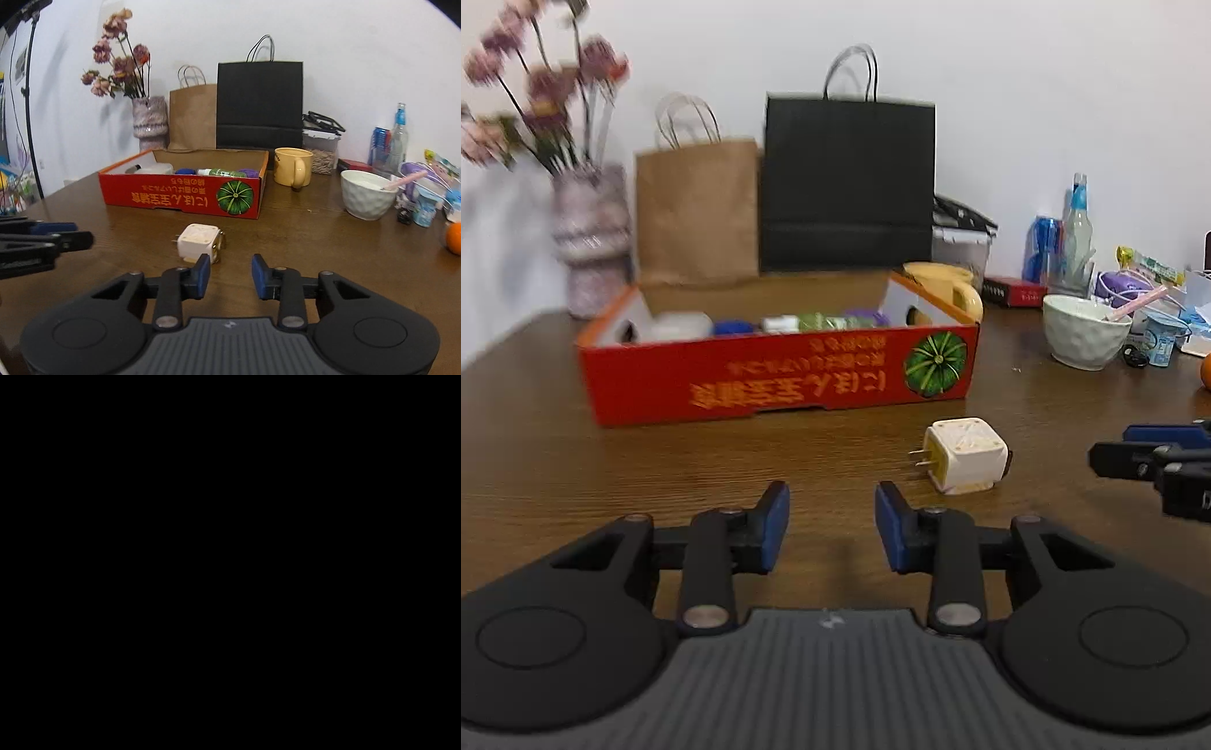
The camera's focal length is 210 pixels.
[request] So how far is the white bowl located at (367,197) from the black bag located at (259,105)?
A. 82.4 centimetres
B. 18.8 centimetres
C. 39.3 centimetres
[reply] C
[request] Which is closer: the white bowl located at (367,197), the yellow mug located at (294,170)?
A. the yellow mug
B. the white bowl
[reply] B
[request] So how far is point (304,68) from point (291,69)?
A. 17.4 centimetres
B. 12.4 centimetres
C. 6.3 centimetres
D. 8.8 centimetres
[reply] B
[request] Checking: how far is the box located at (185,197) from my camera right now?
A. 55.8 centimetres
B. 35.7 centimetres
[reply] B
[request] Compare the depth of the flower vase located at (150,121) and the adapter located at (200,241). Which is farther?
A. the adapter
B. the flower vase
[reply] B
